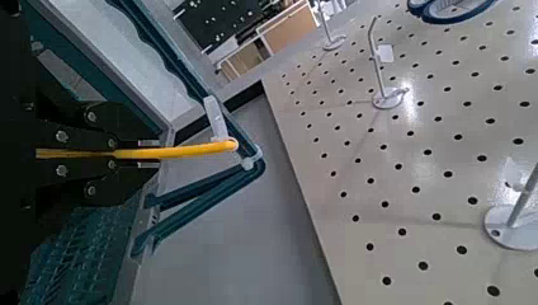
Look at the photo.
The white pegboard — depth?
24.1 cm.
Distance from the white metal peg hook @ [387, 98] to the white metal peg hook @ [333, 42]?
17.5 cm.
